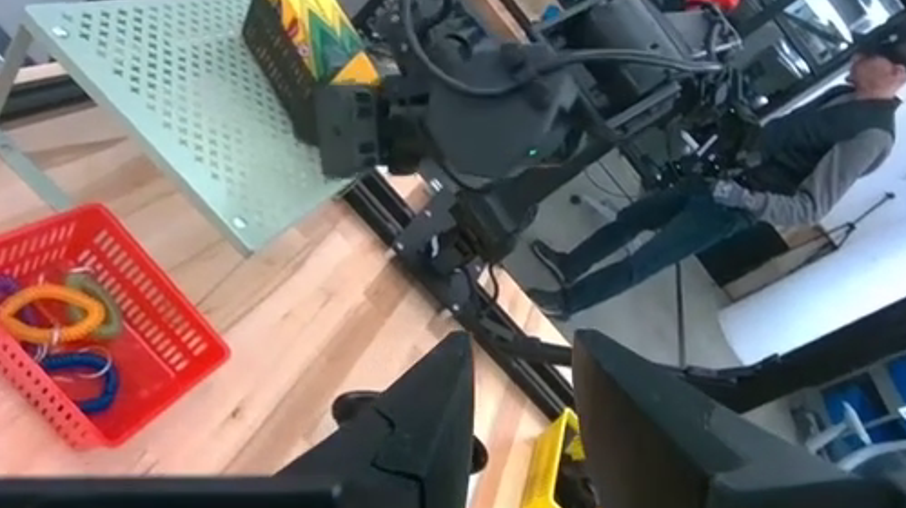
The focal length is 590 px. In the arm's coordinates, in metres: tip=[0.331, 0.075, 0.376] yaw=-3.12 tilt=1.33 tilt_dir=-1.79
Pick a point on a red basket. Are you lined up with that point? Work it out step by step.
Red basket: at (167, 352)
Going straight down, the gripper lands: below the image
Offset right in the image ≈ 0.006 m
Offset up in the image ≈ 0.228 m
Image right, in the arm's axes = (cos(yaw), sin(yaw)) = (cos(-3.12), sin(-3.12)) = (-1.000, -0.022)
Image up, in the arm's axes = (-sin(yaw), cos(yaw)) = (0.022, -1.000)
Move = offset right × image right + offset up × image up = 0.006 × (-1.000, -0.022) + 0.228 × (0.022, -1.000) = (-0.001, -0.228) m
Target = tip + move = (0.331, 0.075) + (-0.001, -0.228) = (0.330, -0.153) m
Distance to move = √((-0.001)² + (-0.228)²) = 0.228 m
Lined up (within 0.02 m)? 0.228 ≥ 0.02, so no
